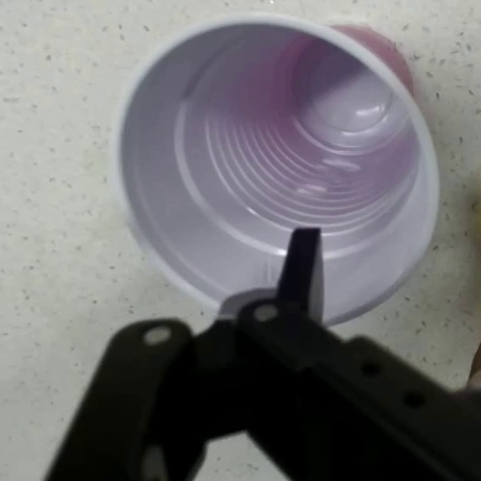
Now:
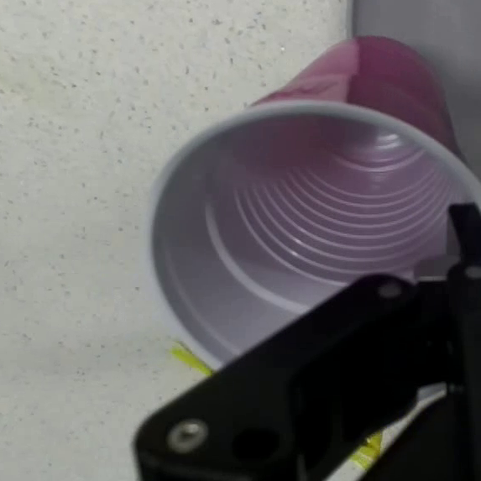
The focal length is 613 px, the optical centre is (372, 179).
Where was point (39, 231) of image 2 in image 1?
hidden
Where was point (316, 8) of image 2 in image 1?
out of view
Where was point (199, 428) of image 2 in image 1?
on the gripper
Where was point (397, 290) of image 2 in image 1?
on the gripper
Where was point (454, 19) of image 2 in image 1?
out of view
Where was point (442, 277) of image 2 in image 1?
on the gripper
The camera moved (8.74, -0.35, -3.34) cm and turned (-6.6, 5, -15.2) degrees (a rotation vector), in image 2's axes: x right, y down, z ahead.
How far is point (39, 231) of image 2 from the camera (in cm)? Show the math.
Same point in image 1: hidden, so can't triangulate
Estimated depth ≈ 36.7 cm
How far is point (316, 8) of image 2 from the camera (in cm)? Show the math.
Same point in image 1: out of view, so can't triangulate
Estimated depth ≈ 28.3 cm
